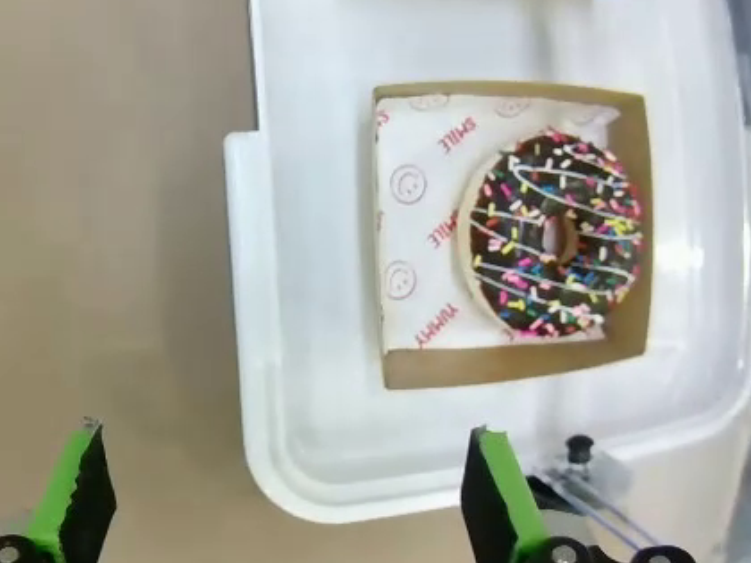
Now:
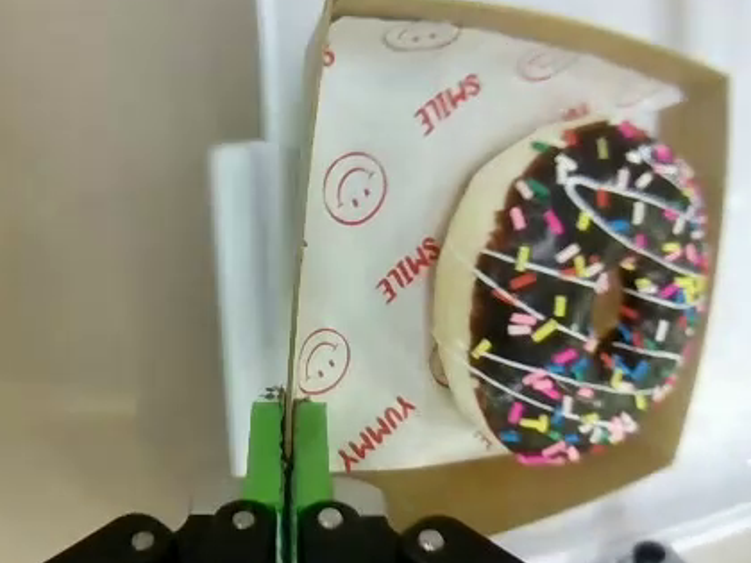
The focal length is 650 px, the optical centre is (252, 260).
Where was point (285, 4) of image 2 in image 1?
[271, 48]
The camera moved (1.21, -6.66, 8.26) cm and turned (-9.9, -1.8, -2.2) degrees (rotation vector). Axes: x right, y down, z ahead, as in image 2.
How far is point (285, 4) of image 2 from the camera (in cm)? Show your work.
Same point in image 1: (271, 48)
Lens distortion: too large to triangulate
Estimated depth ≈ 17.3 cm
